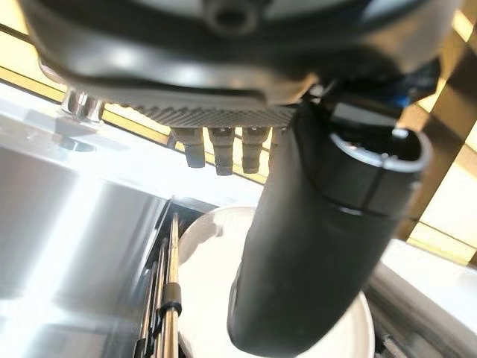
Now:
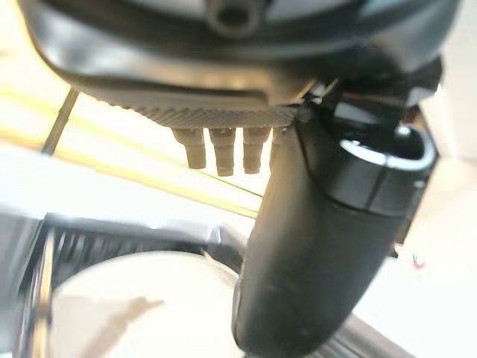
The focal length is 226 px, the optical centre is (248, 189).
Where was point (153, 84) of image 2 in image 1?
on the gripper
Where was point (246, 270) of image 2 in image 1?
on the gripper
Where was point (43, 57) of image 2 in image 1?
on the gripper
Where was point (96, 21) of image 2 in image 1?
on the gripper
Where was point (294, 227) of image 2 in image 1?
on the gripper
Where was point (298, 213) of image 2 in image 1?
on the gripper
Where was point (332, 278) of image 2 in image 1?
on the gripper
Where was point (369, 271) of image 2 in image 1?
on the gripper
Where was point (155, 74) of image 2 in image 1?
on the gripper
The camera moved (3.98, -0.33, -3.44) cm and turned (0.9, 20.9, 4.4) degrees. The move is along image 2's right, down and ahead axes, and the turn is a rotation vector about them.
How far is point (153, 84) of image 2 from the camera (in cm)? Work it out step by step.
In image 1: it moves with the camera, so can't triangulate
Depth ≈ 5.0 cm
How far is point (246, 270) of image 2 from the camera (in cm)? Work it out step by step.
In image 1: it moves with the camera, so can't triangulate
Depth ≈ 8.8 cm
